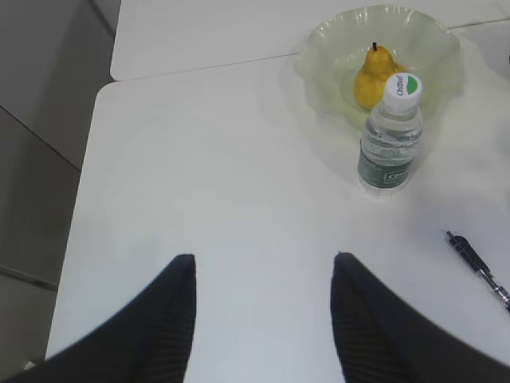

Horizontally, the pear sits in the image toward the right.
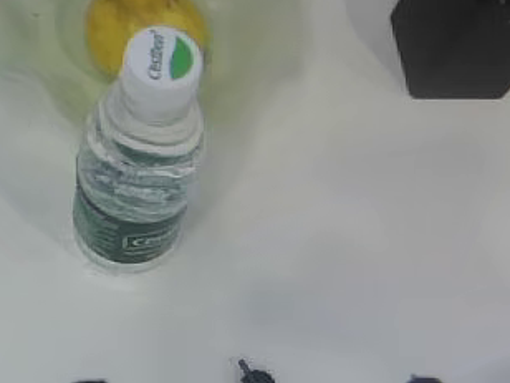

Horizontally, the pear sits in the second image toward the left.
